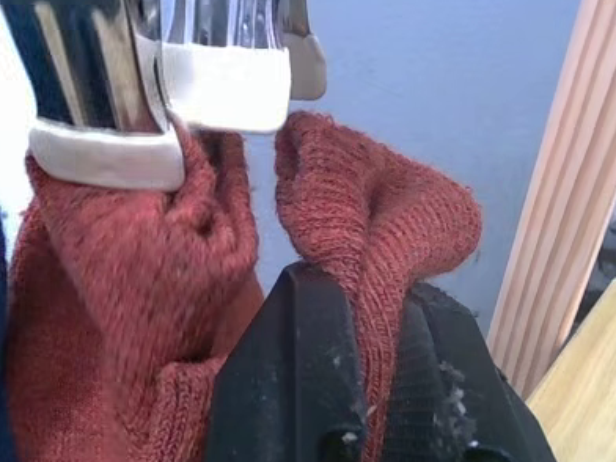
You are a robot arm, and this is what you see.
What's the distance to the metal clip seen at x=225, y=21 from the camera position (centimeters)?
Looks like 9.8 centimeters.
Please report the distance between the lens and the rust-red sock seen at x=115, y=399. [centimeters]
The depth is 8.6 centimeters.
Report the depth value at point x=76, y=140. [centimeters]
The depth is 8.1 centimeters.
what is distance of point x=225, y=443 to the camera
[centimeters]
Estimated at 6.3 centimeters.
